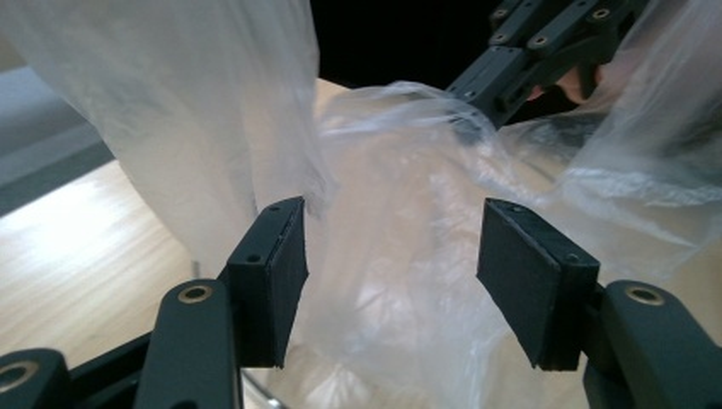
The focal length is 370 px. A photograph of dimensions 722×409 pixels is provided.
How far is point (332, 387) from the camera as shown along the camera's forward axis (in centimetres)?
25.0

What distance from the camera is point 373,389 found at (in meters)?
0.251

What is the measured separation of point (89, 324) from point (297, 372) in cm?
15.6

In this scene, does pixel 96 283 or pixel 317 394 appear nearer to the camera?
pixel 317 394

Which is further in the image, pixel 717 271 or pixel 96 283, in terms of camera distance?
pixel 717 271

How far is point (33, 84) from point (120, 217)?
1998 mm

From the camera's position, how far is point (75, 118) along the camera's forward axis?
1567mm

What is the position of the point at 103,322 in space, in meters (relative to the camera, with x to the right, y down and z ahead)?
(-0.189, 0.086, 0.268)

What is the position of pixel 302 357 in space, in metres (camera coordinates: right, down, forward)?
(-0.042, 0.108, 0.263)

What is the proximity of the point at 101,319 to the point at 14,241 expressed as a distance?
0.126 meters

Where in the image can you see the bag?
(401, 171)

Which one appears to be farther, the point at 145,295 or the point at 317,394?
the point at 145,295

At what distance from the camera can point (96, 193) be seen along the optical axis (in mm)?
362

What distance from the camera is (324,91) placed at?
1.812 feet

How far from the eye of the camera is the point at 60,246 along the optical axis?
0.313 metres

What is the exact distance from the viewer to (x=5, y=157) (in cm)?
134.5

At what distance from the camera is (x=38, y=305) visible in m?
0.273

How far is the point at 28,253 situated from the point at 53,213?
46 mm
